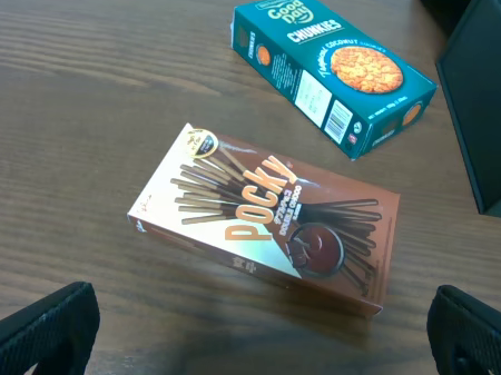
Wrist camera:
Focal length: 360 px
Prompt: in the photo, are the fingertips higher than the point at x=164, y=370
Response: yes

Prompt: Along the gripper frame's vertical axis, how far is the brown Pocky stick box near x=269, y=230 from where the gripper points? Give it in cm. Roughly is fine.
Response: down: 4

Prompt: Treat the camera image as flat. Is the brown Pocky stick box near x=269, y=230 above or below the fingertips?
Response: above

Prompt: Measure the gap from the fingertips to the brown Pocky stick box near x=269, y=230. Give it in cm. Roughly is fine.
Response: 11

